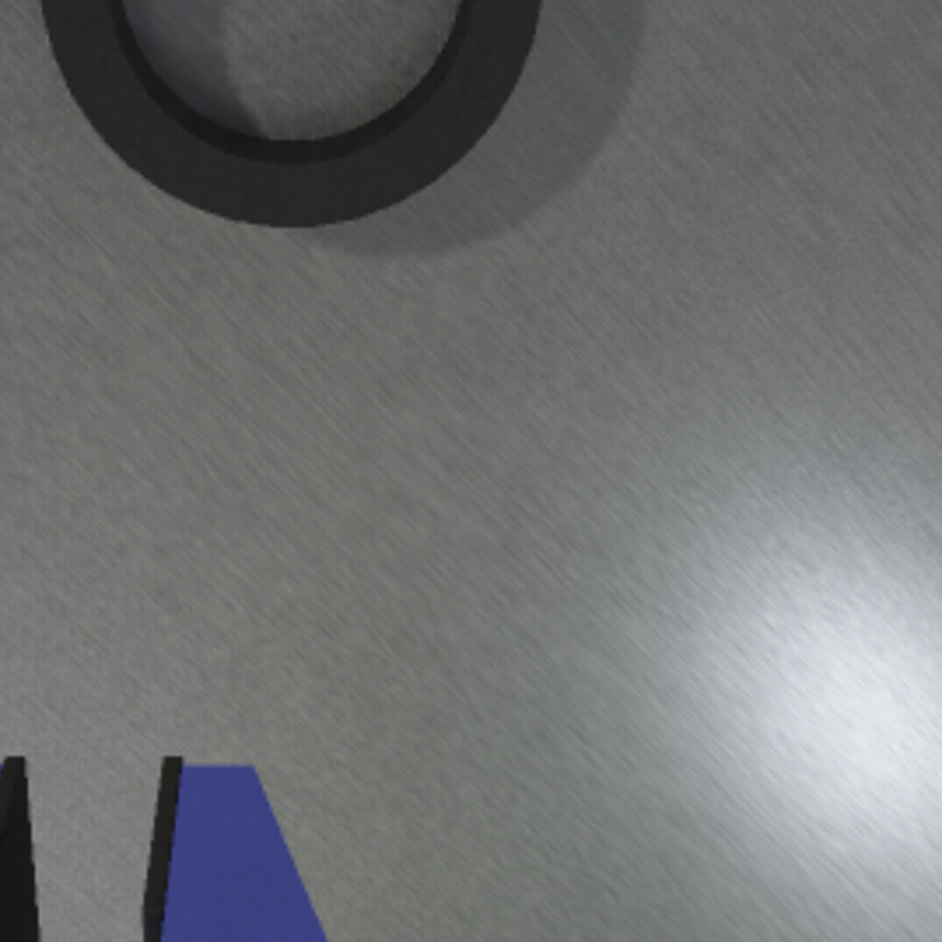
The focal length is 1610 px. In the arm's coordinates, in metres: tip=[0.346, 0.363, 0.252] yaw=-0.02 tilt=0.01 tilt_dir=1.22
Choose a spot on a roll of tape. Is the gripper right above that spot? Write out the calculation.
Roll of tape: pixel (260, 162)
Going straight down, the gripper lands at: (236, 97)
Error right in the image ≈ 0.006 m
Error up in the image ≈ -0.009 m
Image right, in the arm's axes = (cos(yaw), sin(yaw)) = (cos(-0.02), sin(-0.02)) = (1.000, -0.020)
Image up, in the arm's axes = (-sin(yaw), cos(yaw)) = (0.020, 1.000)
Move = error right * image right + error up * image up = 0.006 * (1.000, -0.020) + (-0.009) * (0.020, 1.000) = (0.006, -0.009) m
Goal = tip + move = (0.346, 0.363) + (0.006, -0.009) = (0.352, 0.354) m
Length of the move = sqrt(0.006^2 + (-0.009)^2) = 0.011 m
Lined up (within 0.02 m)? 0.011 < 0.02, so yes
